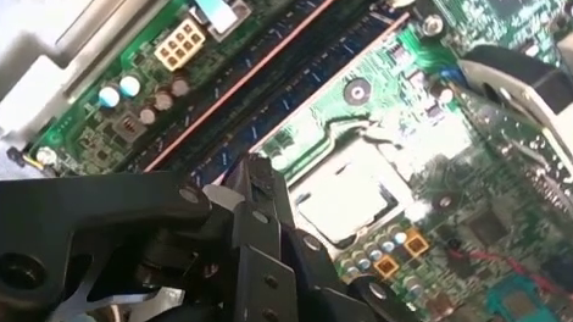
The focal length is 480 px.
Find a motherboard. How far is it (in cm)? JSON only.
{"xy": [428, 188], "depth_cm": 23.4}
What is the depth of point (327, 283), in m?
0.107
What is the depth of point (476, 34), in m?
0.199
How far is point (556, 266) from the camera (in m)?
0.256
